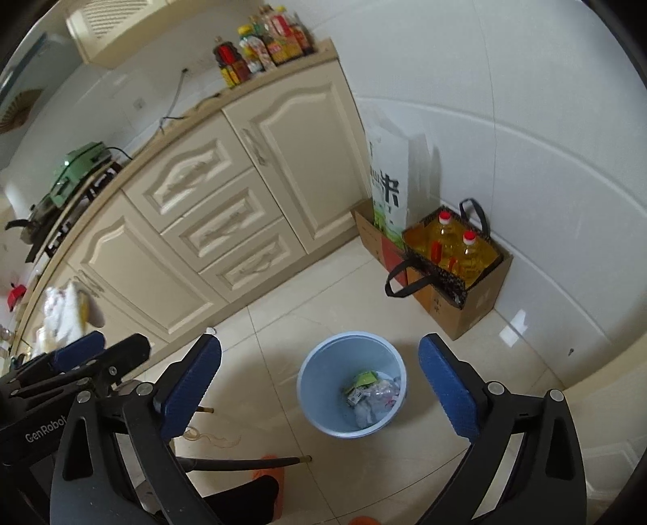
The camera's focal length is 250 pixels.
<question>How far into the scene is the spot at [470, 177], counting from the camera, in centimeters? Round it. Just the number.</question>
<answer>48</answer>
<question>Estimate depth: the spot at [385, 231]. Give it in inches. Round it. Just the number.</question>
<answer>31</answer>
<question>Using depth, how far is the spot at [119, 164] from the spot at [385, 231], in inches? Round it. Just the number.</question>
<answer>43</answer>
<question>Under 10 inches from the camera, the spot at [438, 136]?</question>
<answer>no</answer>
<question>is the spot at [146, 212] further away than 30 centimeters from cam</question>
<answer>yes</answer>
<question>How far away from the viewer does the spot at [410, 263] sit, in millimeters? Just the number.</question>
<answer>585</answer>
